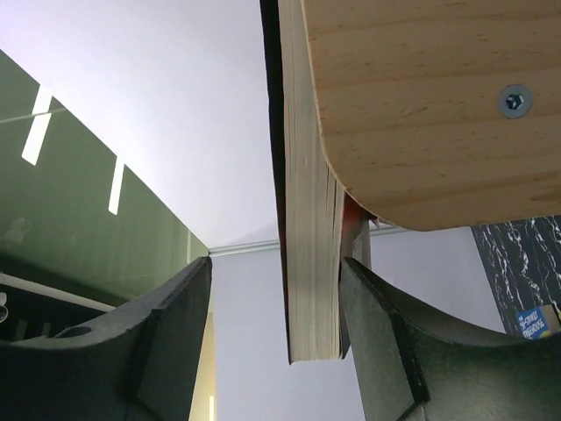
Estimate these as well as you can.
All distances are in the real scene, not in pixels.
Straight-line distance, the point at x=149, y=167 to the point at x=131, y=321: 82.3 cm.
The camera sees the point at x=290, y=81 at a depth of 12.2 cm.
The camera is separated from the point at x=508, y=151 by 10.5 cm.
